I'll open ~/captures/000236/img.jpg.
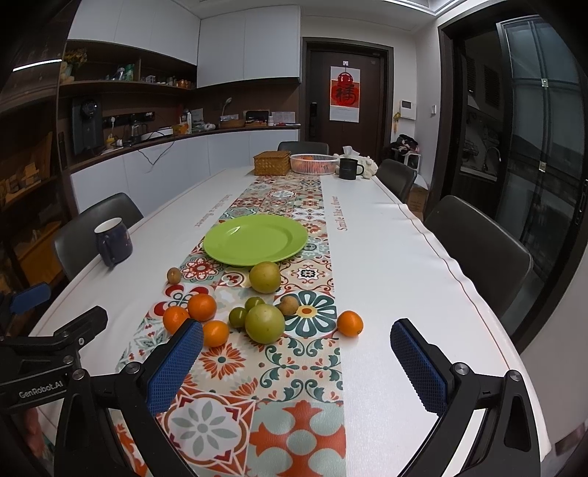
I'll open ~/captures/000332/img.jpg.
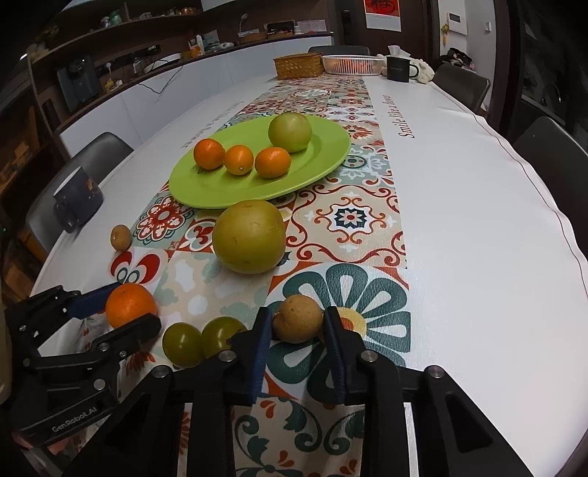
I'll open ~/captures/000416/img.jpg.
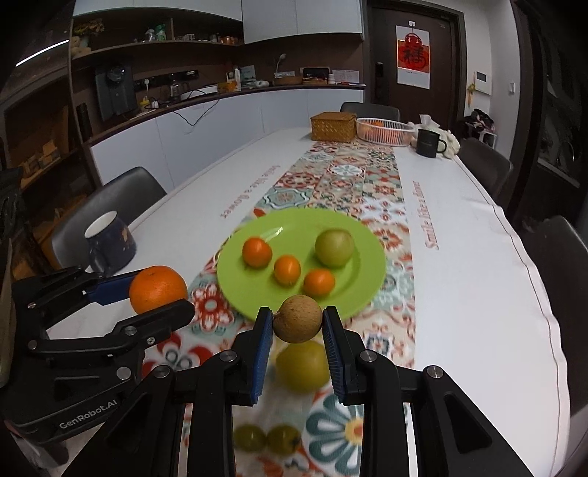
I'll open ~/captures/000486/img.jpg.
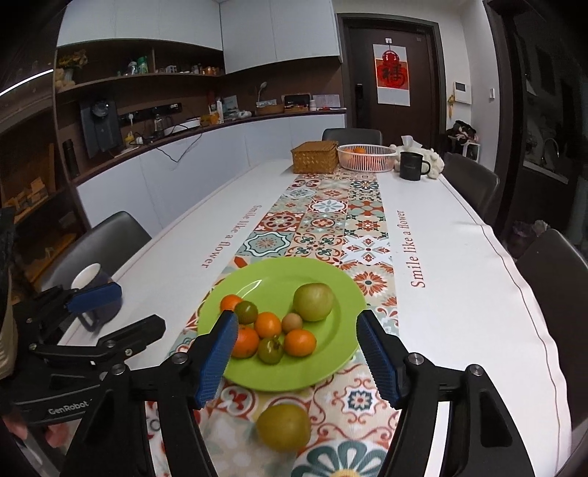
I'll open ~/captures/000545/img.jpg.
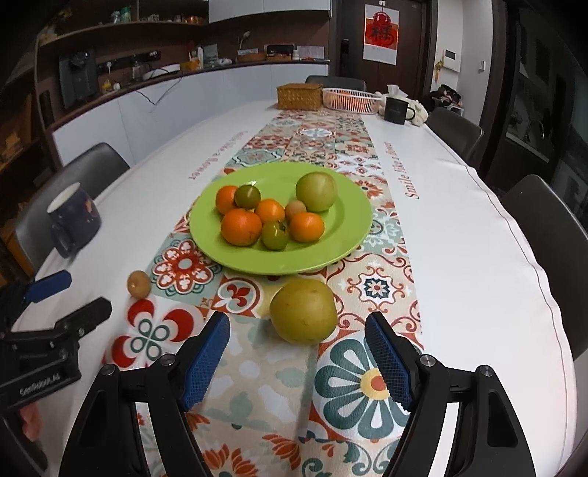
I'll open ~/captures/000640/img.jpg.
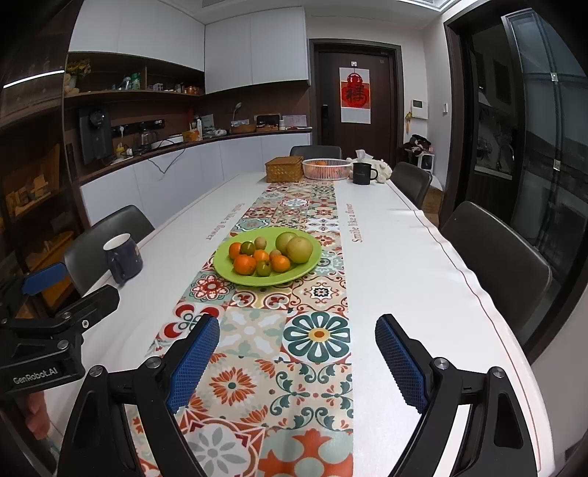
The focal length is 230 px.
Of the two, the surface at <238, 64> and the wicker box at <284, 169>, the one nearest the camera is the wicker box at <284, 169>.
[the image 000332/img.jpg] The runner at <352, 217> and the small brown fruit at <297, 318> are 0.104 metres apart.
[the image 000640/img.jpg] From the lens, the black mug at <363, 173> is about 0.957 metres away.
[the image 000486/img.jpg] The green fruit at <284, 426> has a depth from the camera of 0.143 metres.
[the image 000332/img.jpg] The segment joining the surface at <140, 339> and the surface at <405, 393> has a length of 0.150 metres.
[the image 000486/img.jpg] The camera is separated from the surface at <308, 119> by 1.661 metres.
